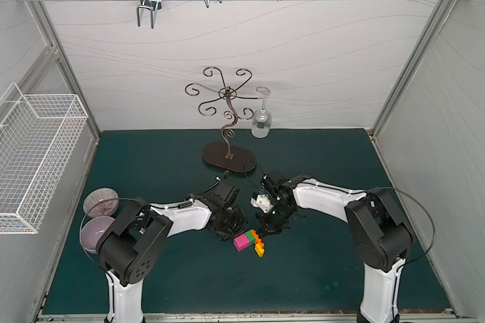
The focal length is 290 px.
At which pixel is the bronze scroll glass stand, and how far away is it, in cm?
(222, 155), 112.9 cm
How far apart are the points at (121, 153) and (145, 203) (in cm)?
67.8
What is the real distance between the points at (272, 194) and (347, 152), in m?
0.521
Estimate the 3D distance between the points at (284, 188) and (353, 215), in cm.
22.5
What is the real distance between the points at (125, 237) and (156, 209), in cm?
7.4
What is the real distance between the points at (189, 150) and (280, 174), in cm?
44.3
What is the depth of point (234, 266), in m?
0.909
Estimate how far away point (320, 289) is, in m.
0.840
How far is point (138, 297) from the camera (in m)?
0.605
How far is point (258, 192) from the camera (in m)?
0.928
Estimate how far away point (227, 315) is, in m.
0.821
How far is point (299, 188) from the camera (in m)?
0.700
